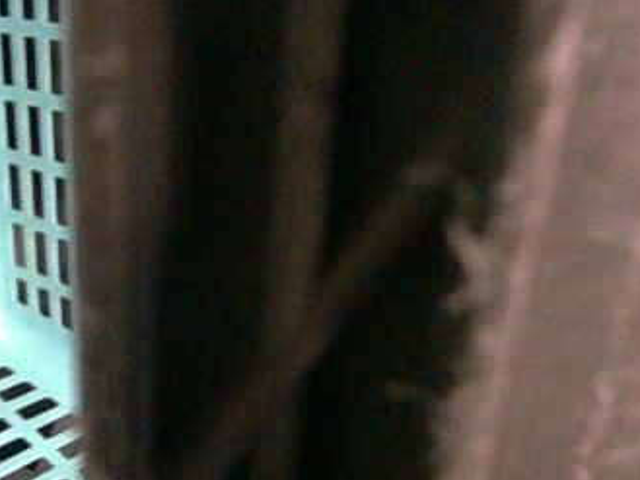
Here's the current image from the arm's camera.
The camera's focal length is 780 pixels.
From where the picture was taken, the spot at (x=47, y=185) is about 30.2 centimeters away.
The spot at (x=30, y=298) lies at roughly 32.7 centimeters from the camera.
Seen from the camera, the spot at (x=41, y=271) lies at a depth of 33.3 centimeters.
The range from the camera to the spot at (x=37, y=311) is 32.8 centimeters.
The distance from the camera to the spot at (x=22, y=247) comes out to 33.0 centimeters.
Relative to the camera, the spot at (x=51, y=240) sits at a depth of 31.0 centimeters.
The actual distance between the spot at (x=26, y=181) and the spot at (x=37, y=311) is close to 6.0 centimeters.
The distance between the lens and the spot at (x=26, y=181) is 30.5 centimeters.
